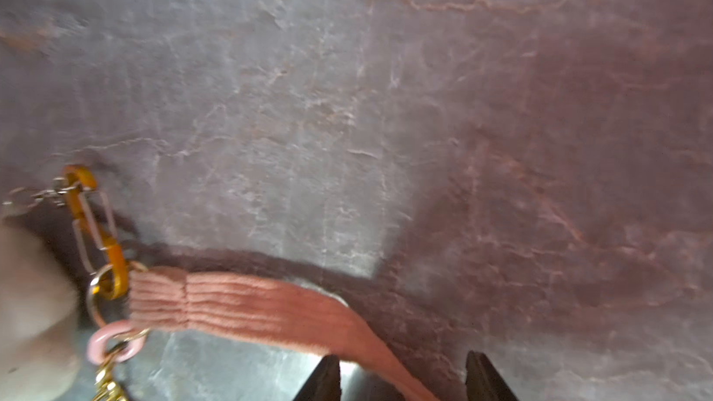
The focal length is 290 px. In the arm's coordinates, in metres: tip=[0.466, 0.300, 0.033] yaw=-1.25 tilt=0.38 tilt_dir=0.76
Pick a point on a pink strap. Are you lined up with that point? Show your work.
Pink strap: at (259, 307)
Where the gripper would land: (410, 339)
Gap right in the picture: about -0.056 m
Gap up in the picture: about 0.012 m
Picture right, in the arm's axes = (cos(yaw), sin(yaw)) = (cos(-1.25), sin(-1.25)) = (0.315, -0.949)
Picture up, in the arm's axes = (-sin(yaw), cos(yaw)) = (0.949, 0.315)
Move = gap right * picture right + gap up * picture up = -0.056 * (0.315, -0.949) + 0.012 * (0.949, 0.315) = (-0.006, 0.057) m
New position = tip + move = (0.466, 0.300) + (-0.006, 0.057) = (0.460, 0.357) m
Distance to move = sqrt((-0.006)^2 + 0.057^2) = 0.057 m
Lined up (within 0.02 m)? 0.057 >= 0.02, so no
